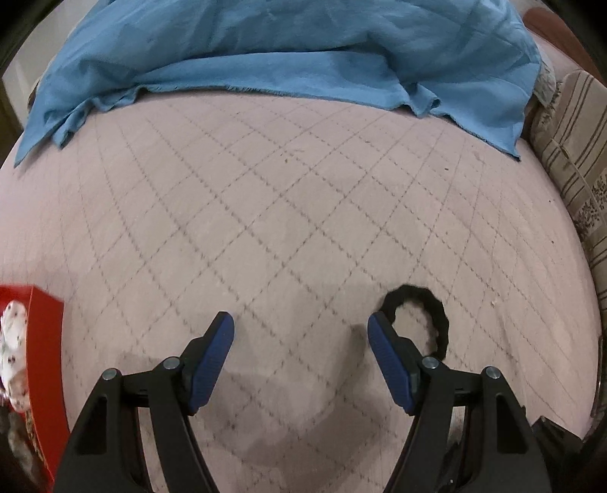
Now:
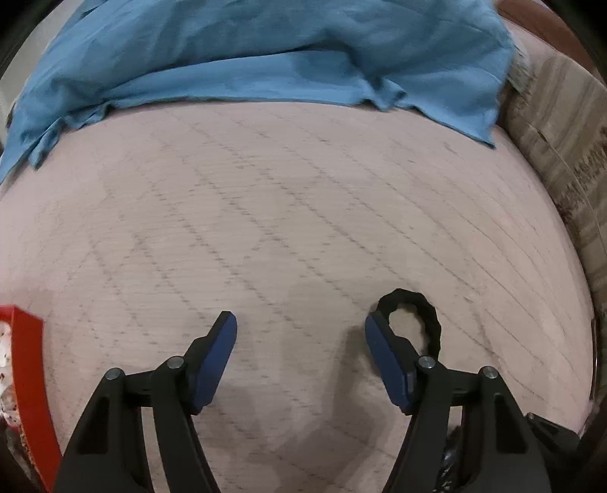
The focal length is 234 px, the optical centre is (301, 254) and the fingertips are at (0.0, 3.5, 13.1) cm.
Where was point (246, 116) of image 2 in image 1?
[286, 110]
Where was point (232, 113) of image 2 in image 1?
[272, 106]
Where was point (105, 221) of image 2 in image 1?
[133, 206]
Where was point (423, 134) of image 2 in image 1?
[455, 142]
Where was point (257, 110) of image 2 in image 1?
[298, 105]
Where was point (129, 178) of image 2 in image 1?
[161, 163]
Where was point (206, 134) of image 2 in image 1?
[246, 125]
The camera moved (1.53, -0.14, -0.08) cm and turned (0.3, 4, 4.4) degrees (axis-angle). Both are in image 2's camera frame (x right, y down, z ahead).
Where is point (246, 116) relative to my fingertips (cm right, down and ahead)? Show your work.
Same point in image 1: (286, 110)
Lens distortion: too large to triangulate
Depth by eye ≈ 20.7 cm
Right of the camera ≈ -5.7 cm
Down from the camera ≈ -14.3 cm
From the fingertips = (right, down, depth) - fingertips = (-5.7, -14.3, 20.7) - (0.0, 3.5, 13.1) = (-5.7, -17.8, 7.6) cm
Between the fingers? no
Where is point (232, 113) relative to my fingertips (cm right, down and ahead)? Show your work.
Same point in image 1: (272, 106)
Lens distortion: too large to triangulate
Depth by eye ≈ 20.8 cm
Right of the camera ≈ -7.3 cm
Down from the camera ≈ -15.0 cm
From the fingertips = (right, down, depth) - fingertips = (-7.3, -15.0, 20.8) - (0.0, 3.5, 13.1) = (-7.3, -18.5, 7.7) cm
Between the fingers? no
